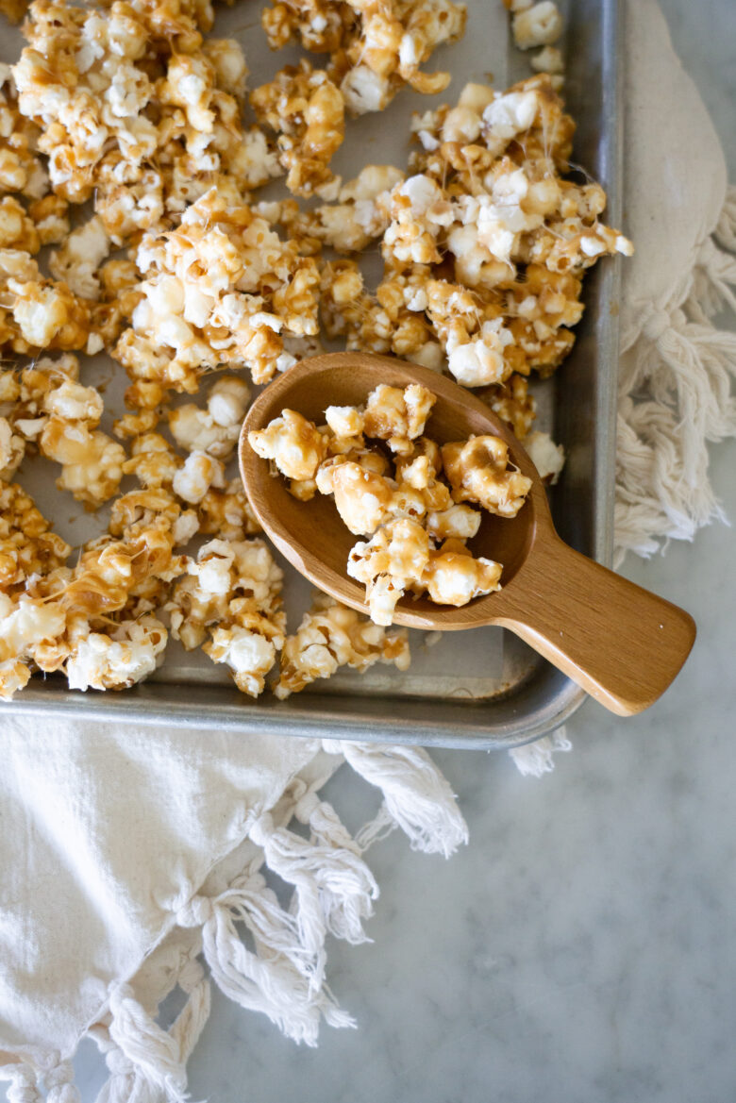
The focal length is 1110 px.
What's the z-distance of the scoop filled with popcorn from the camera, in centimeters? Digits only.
45.5
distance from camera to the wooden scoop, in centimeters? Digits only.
45.2
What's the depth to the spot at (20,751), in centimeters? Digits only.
50.8
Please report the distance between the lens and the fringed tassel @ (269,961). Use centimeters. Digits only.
51.3
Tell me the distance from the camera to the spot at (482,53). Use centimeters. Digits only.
52.8
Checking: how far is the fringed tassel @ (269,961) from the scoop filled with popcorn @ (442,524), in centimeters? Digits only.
22.2
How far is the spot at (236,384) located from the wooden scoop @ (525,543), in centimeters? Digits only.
15.0
